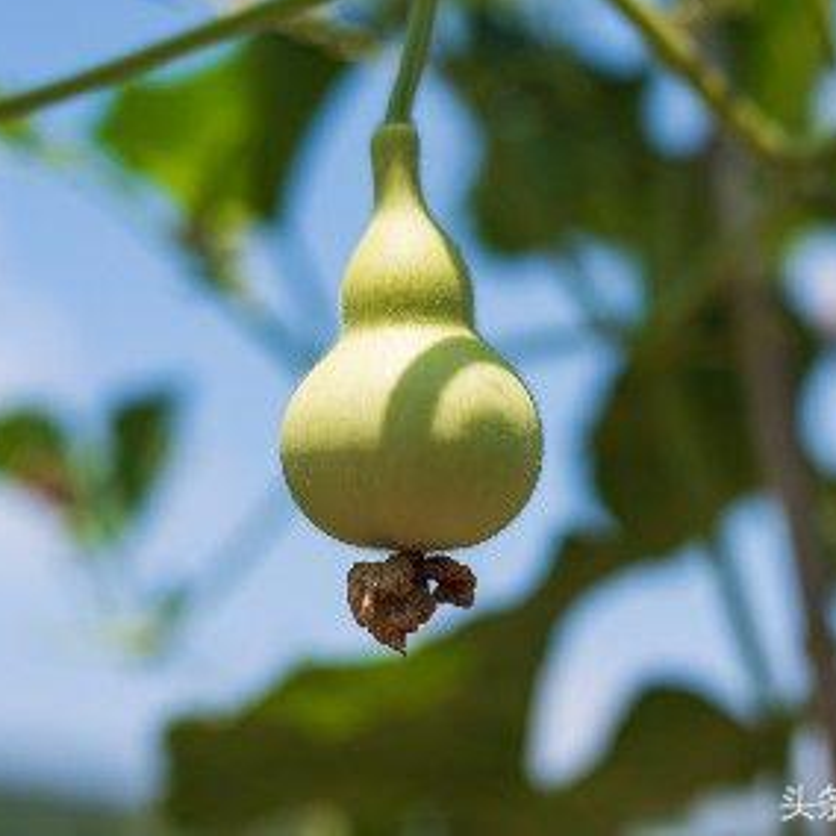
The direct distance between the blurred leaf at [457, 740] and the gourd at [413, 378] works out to 41.7 cm.
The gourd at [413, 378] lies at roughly 47.8 cm from the camera.
